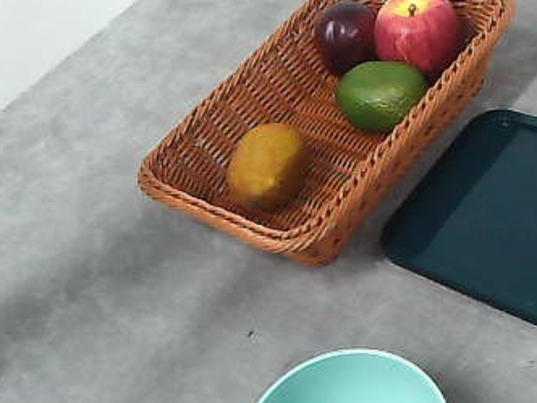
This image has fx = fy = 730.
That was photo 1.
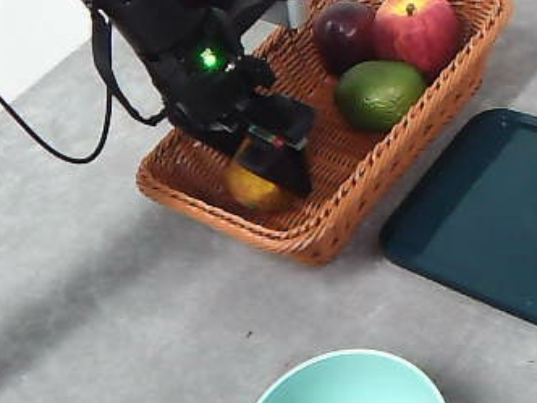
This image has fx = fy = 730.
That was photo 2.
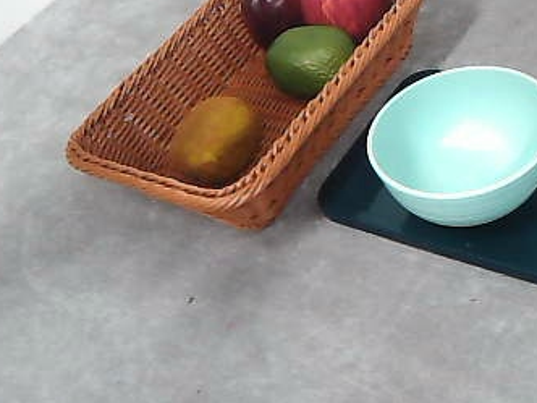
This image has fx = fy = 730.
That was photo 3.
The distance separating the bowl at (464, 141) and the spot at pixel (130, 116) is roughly 27cm.
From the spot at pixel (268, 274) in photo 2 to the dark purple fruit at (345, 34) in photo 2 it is 21cm.
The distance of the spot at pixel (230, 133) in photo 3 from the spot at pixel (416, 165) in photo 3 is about 14cm.
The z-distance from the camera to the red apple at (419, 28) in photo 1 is 56cm.
